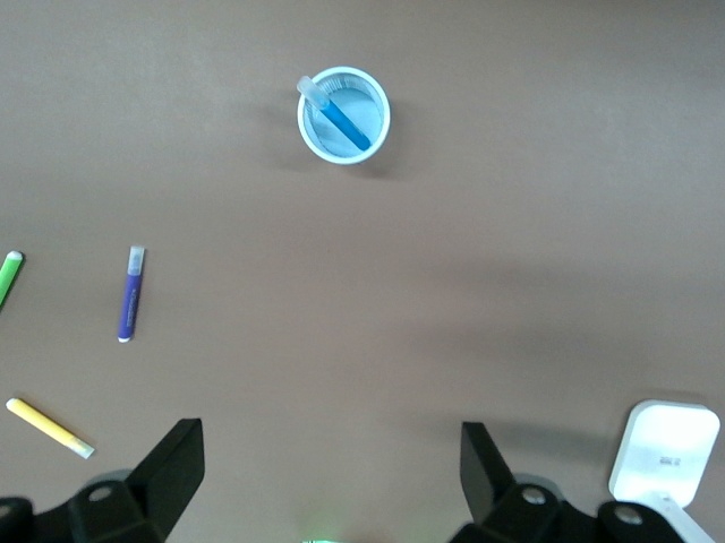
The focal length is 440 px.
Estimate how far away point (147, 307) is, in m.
0.57
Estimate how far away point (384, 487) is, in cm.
64.2
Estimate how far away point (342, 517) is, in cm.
65.6
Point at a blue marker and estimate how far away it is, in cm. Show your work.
Location: (127, 322)
Endpoints: (124, 342), (139, 246)
Span in pixels = sqrt((139 - 124)**2 + (342 - 246)**2) = 97 px
Physical span ~ 13.1 cm
Distance from the camera = focal length * physical span / span in pixels = 440 * 13.1 / 97 = 59.4 cm
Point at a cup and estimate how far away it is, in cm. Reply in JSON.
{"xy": [358, 95], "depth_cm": 50.1}
